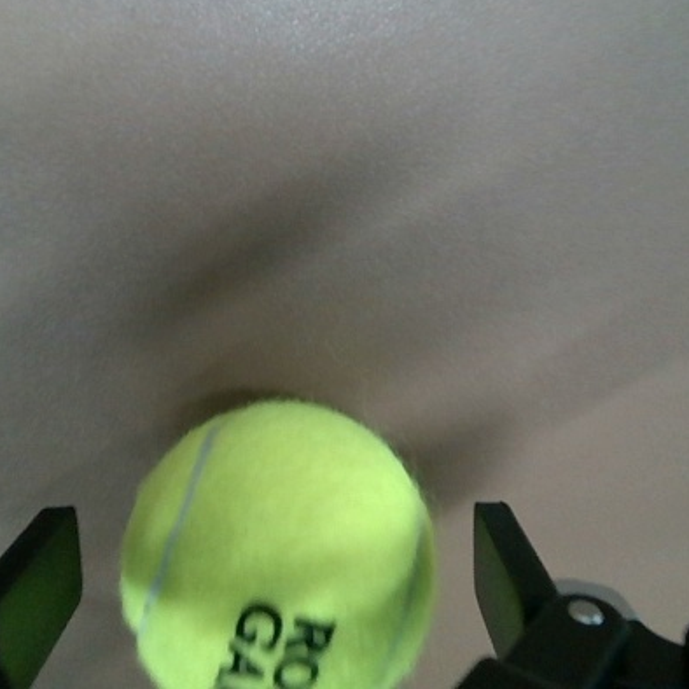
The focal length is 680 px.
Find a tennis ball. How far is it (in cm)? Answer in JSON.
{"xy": [277, 558], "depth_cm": 12.4}
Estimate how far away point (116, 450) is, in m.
0.174
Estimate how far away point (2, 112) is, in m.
0.146
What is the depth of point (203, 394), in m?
0.172
